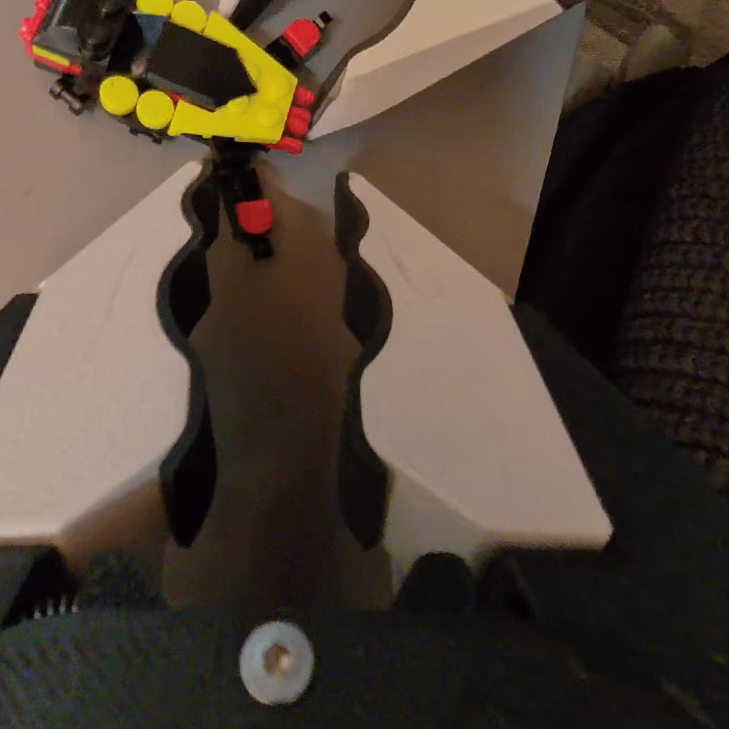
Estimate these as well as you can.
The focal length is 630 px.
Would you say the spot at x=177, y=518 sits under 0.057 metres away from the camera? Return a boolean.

False

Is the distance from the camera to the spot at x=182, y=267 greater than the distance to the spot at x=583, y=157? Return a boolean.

False

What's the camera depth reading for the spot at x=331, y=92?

It's about 0.133 metres away.

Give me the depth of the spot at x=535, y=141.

0.189 metres, roughly.

